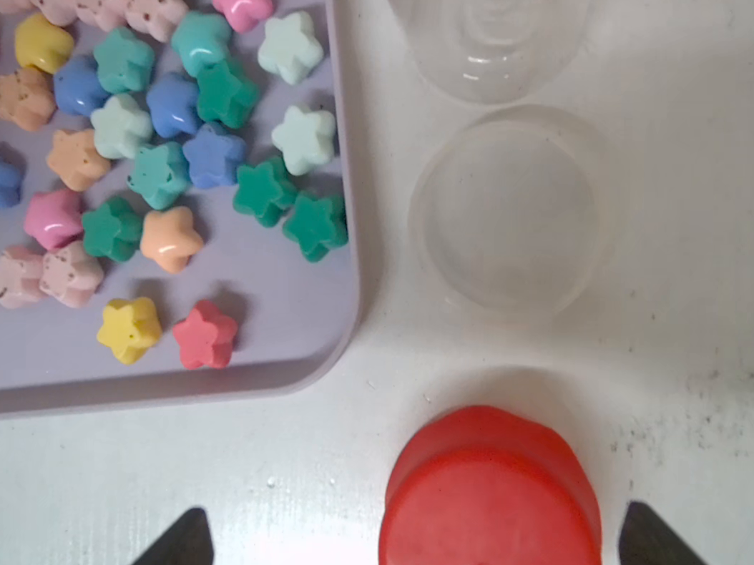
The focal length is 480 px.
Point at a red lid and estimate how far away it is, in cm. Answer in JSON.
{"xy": [489, 545], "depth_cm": 14.3}
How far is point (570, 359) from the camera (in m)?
0.17
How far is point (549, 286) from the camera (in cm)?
16.8
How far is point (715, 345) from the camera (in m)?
0.16
